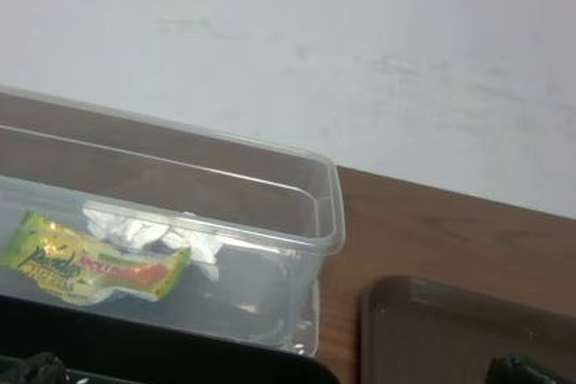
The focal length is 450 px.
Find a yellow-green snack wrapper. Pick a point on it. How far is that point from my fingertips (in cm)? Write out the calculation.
Where the fingertips would meet: at (273, 377), depth ≈ 9.5 cm
Yellow-green snack wrapper: at (77, 266), depth ≈ 27.9 cm
Ahead = object depth - fingertip depth = 27.9 - 9.5 = 18.4 cm
Right of the fingertips ≈ -12.3 cm
Down from the fingertips ≈ -0.4 cm
Total distance = sqrt(ahead^2 + right^2 + down^2) = sqrt(18.4^2 + (-12.3)^2 + (-0.4)^2) = 22.1 cm
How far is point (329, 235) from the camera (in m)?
0.265
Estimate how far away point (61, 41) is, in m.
0.578
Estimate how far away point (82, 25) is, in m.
0.567
